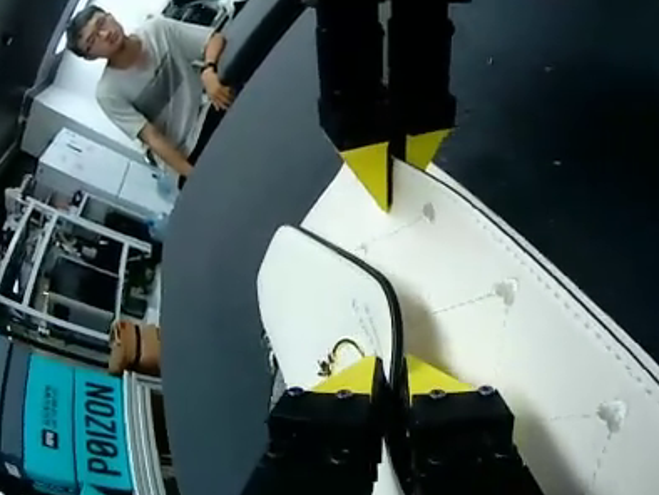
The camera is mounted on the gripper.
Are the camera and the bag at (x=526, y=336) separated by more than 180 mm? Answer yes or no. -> no
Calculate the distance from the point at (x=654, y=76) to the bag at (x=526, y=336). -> about 145 mm
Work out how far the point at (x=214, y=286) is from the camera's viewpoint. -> about 399 mm
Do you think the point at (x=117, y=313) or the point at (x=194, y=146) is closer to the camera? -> the point at (x=194, y=146)
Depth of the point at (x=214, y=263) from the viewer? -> about 421 mm
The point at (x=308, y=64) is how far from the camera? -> about 408 mm
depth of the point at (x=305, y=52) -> about 434 mm
